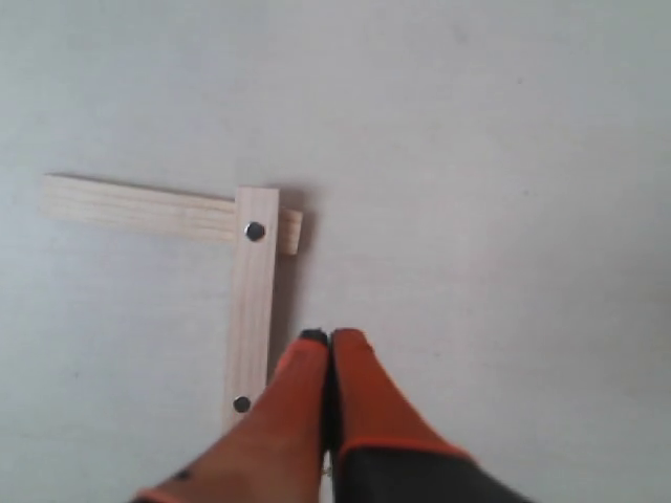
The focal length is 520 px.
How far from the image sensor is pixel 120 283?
226 mm

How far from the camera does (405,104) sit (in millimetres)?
218

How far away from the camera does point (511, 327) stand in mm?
224

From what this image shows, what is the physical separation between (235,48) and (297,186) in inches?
2.47

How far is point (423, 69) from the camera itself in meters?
0.216

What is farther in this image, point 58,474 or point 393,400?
point 58,474

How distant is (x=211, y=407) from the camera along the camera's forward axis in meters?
0.229

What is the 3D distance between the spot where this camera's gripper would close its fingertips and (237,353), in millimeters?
108

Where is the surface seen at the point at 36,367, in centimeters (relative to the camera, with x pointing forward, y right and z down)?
(23.1, -13.2, 6.1)

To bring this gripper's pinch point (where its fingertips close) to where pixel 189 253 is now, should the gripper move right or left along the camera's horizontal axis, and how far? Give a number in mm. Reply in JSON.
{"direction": "left", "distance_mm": 62}

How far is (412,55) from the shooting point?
21.6 centimetres

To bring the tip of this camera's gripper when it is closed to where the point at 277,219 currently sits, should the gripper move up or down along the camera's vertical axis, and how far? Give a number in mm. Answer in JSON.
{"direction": "up", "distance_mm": 36}

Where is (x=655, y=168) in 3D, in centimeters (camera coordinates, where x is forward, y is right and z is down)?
(21.7, 13.4, -2.5)

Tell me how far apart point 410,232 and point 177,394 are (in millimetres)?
125

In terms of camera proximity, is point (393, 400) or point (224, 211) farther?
point (224, 211)

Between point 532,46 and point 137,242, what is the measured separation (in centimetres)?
18.5

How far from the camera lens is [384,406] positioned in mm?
83

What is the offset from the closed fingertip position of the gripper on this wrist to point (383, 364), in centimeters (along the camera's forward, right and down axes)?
(10.7, 2.2, 2.7)

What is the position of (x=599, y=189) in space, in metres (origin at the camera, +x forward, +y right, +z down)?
(0.218, 0.111, -0.017)

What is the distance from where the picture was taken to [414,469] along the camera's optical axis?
6.6 centimetres

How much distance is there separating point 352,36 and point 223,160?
7.5 centimetres

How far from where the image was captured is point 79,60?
22.0 cm

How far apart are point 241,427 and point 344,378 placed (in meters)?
0.022

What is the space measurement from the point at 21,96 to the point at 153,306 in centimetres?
10.5
